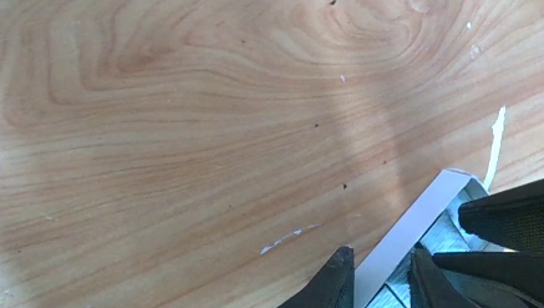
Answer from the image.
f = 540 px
Depth-wise, how much farther is point (223,111) than point (433,279), in cm?
About 2.4cm

Estimate the camera's range to point (357,41). I need it in cm.
About 14.7cm

i need the depth for point (260,114)
I need it in cm.
About 13.9cm

Depth of point (476,301) from the viewer, in cm?
About 12.6cm

What distance is point (474,248) from the camera at, in cm?
About 15.7cm

What's the depth of point (72,228) in this frame, in cm?
About 12.5cm

